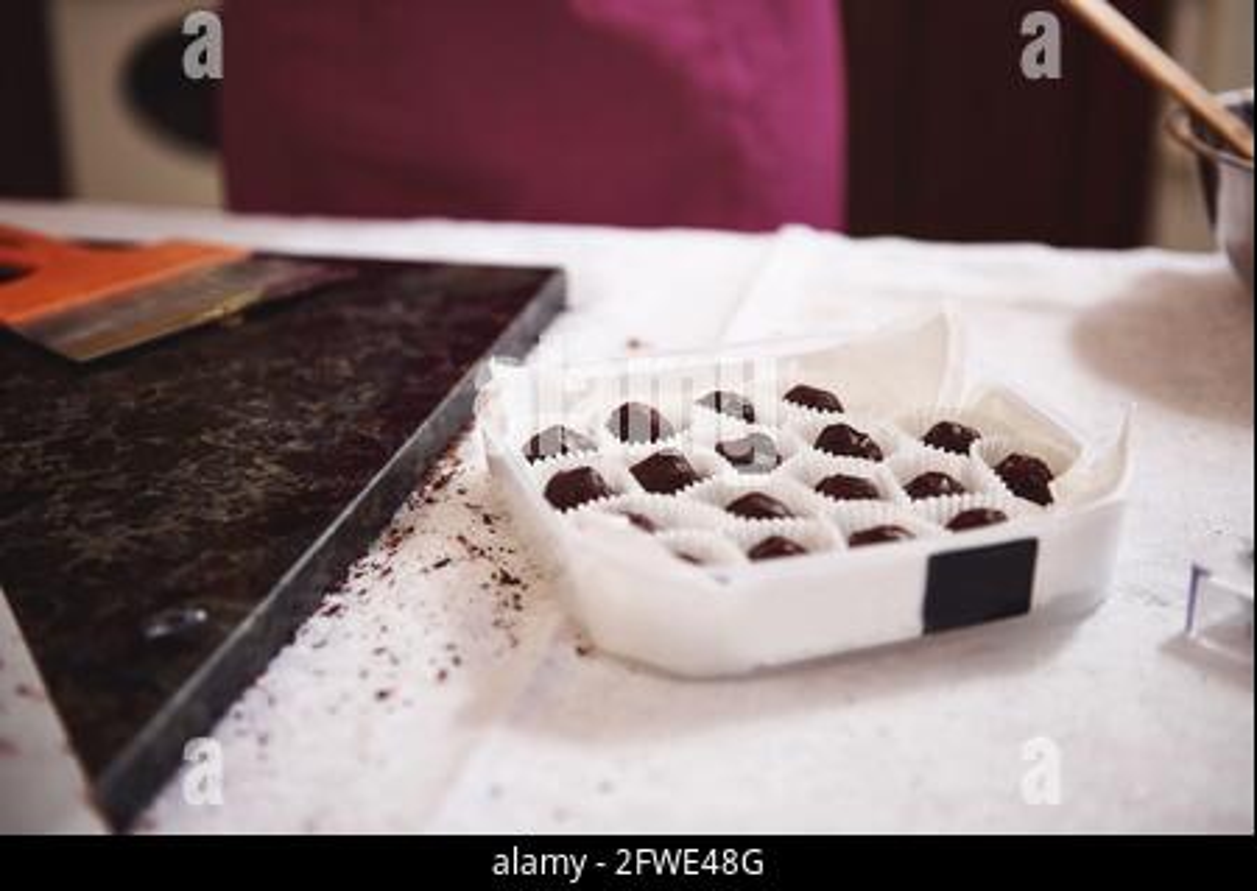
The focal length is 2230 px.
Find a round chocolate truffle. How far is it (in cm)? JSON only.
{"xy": [666, 473], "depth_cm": 86.4}
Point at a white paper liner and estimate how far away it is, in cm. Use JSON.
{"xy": [755, 484], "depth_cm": 85.6}
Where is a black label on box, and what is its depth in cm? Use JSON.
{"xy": [979, 585], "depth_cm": 78.8}
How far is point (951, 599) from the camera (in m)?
0.789
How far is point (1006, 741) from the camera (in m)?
0.759
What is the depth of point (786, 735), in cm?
76.7
